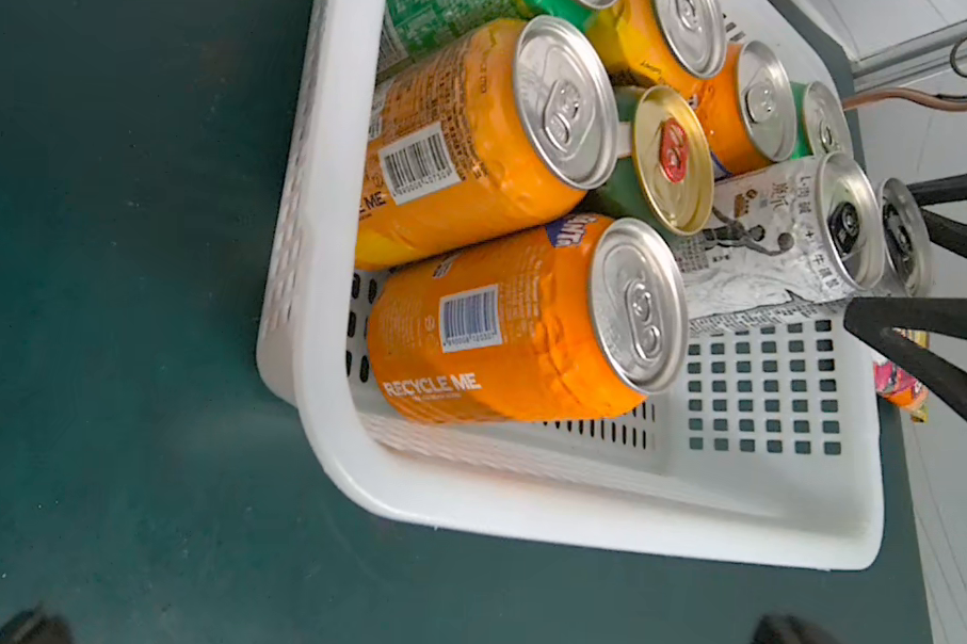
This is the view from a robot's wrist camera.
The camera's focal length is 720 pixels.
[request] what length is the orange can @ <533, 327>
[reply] 11.7 cm
